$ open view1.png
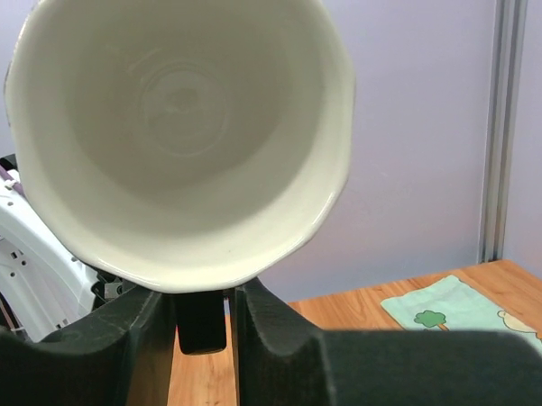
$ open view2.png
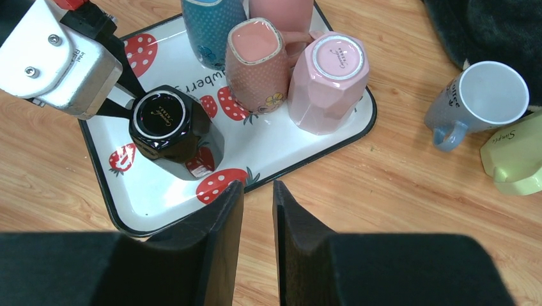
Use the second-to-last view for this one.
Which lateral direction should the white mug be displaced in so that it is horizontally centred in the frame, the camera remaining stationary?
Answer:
right
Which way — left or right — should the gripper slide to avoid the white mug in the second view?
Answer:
left
